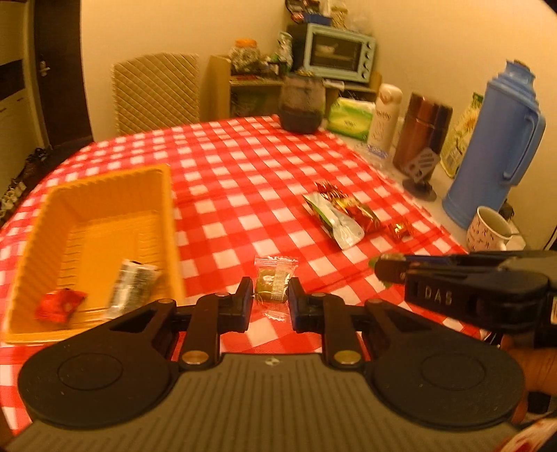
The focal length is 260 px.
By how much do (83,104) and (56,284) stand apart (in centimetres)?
304.8

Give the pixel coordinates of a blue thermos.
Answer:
[494, 150]

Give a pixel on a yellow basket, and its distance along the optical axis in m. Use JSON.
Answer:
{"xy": [104, 181], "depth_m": 0.341}

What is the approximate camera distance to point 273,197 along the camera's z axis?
44.3 cm

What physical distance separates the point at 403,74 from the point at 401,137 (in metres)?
0.880

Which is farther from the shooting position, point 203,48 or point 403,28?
point 203,48

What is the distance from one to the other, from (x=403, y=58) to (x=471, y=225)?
116.4 cm

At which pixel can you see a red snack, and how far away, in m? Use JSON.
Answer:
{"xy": [59, 306], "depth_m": 0.205}

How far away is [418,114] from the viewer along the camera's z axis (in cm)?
49.4

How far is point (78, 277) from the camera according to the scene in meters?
0.272

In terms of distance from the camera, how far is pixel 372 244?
37.1 cm

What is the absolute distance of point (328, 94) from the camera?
1.273 meters

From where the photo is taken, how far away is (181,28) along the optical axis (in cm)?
106.3

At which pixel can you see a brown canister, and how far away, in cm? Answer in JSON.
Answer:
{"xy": [423, 129], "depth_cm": 49.9}

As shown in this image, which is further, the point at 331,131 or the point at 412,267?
the point at 331,131

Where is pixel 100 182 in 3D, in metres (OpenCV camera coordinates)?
(-0.265, -0.057, 0.338)

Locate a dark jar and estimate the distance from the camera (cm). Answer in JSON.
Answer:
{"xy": [301, 104], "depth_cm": 63.5}

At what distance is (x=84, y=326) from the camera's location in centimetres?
22.3

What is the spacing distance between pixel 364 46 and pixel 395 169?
1075 mm

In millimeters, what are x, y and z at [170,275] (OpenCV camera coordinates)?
(-93, 52, 225)

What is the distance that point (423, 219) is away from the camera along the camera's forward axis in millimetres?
431

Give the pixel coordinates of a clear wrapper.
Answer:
(272, 282)

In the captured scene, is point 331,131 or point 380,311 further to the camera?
point 331,131
